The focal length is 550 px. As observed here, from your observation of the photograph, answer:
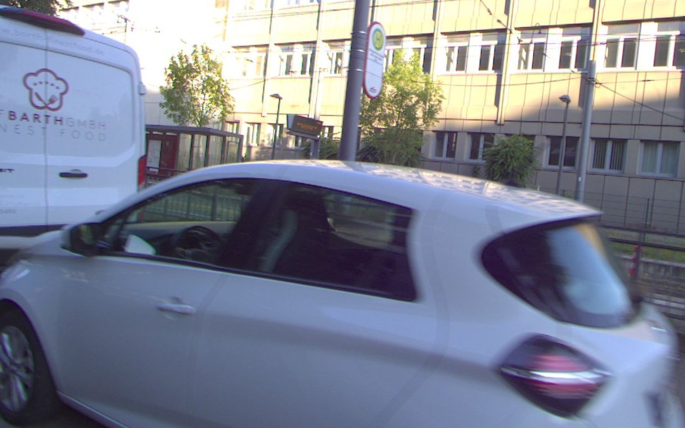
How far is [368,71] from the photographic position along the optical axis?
8749 mm

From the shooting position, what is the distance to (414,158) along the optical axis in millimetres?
28767

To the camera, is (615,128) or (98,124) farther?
(615,128)

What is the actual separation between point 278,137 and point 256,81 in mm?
4402

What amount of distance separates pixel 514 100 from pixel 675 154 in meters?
8.06

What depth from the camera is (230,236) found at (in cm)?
246

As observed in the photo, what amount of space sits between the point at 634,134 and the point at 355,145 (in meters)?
19.8

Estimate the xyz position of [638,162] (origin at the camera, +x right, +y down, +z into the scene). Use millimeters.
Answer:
(13358, -2219, 23260)

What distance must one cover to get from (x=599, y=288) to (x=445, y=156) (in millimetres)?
28113

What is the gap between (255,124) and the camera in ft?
130

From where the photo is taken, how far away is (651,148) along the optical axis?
76.3 ft

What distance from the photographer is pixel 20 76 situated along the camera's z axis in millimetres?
4814

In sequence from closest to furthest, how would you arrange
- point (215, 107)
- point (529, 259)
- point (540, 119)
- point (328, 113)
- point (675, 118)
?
point (529, 259) < point (675, 118) < point (540, 119) < point (215, 107) < point (328, 113)

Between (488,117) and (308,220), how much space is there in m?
27.1

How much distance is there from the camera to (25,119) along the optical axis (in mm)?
4846

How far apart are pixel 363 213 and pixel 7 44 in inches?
157

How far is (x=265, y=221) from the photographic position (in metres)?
2.47

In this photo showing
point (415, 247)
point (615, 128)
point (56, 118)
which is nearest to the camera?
point (415, 247)

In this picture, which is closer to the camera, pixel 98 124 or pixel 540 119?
pixel 98 124

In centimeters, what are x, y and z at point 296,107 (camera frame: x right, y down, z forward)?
(-288, -678, 3661)

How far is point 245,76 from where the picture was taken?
4028 centimetres

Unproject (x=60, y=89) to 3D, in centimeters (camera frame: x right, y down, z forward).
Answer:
(-238, -103, 502)

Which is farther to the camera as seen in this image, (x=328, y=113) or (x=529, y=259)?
(x=328, y=113)
